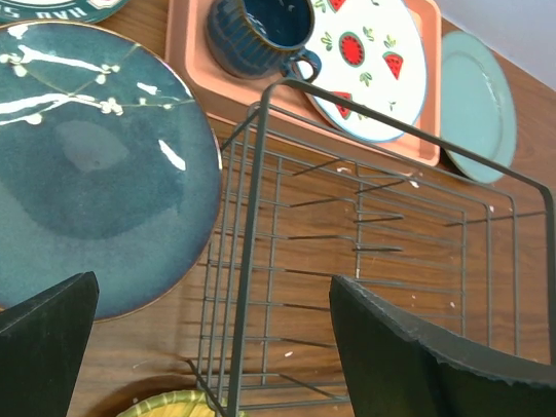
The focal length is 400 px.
1. to reach the dish rack at pixel (429, 236) do the jaws go right?
Yes
2. Sideways adjustment for the pink tray at pixel (225, 97)? Use a full sentence.
Measured left/right from the fingertips, the pink tray at pixel (225, 97) sits 0.1 in to the right.
3. How far forward is the dish rack at pixel (429, 236), measured from the fingertips along where the gripper points? Use a full sentence.
Ignoring sideways offset, the dish rack at pixel (429, 236) is ahead of the fingertips along the gripper's axis by 9.4 in.
